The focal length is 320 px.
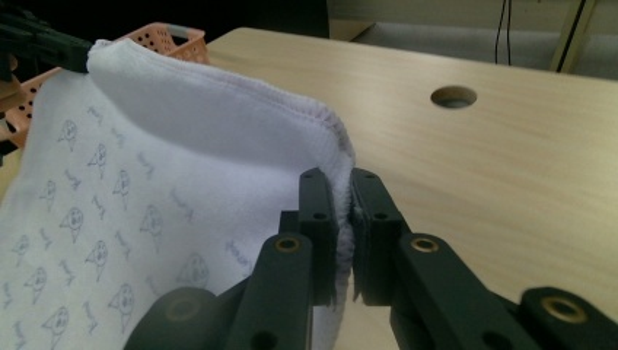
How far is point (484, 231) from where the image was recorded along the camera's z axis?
0.236m

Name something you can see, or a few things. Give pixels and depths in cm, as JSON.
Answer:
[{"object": "towel", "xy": [146, 175], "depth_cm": 17.6}]

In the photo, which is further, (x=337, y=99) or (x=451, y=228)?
(x=337, y=99)

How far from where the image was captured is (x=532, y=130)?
298mm

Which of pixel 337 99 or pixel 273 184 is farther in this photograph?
pixel 337 99

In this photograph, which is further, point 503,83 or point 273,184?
point 503,83

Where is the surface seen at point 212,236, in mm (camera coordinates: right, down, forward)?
(-42, 27, 139)

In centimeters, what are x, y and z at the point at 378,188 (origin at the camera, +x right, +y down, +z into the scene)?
(2.0, 0.4, 9.1)

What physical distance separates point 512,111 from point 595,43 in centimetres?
128.3

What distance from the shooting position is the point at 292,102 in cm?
12.1

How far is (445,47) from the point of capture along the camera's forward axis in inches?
62.03

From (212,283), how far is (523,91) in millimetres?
372

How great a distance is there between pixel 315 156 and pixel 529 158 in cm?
24.9

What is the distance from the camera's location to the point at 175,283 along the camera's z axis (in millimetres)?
143

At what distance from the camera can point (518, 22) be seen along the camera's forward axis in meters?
1.185

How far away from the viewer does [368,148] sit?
332mm

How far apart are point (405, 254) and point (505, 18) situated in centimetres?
148.1

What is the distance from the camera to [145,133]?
0.183 meters
